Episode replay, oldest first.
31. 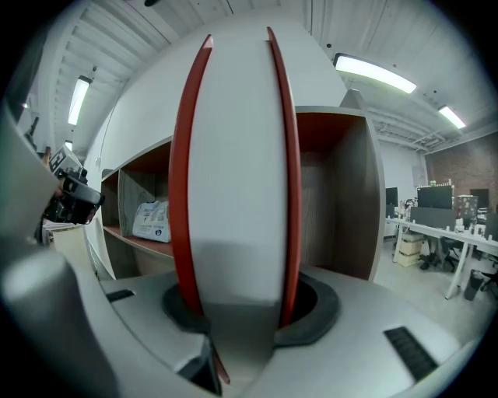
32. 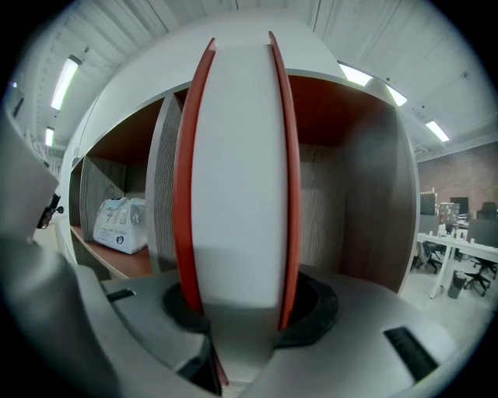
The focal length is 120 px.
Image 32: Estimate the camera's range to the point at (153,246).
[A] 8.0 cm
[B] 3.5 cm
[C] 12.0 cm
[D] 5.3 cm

A

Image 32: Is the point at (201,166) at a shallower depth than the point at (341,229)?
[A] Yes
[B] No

A

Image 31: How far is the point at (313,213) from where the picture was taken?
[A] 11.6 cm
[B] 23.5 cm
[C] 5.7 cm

B

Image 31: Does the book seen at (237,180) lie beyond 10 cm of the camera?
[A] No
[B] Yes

A

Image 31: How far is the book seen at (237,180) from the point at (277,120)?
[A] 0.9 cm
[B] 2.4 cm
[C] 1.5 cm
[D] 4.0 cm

D

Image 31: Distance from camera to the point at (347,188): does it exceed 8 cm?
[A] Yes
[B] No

A

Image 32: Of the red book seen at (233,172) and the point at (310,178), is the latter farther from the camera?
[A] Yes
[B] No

A

